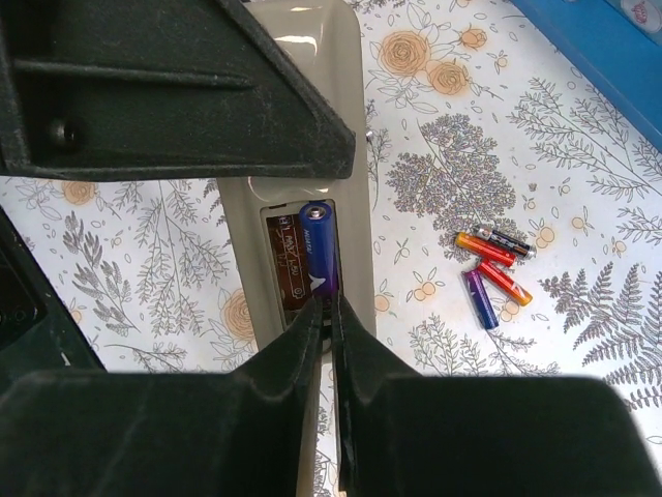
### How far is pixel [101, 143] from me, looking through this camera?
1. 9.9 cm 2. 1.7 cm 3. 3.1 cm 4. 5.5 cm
1.

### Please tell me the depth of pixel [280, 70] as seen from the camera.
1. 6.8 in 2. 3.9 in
2.

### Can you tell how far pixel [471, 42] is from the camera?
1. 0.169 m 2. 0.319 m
2.

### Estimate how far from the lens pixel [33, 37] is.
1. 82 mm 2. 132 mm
1.

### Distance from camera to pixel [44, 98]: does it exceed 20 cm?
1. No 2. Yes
1.

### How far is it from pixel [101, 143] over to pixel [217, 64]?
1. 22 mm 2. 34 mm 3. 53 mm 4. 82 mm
2.

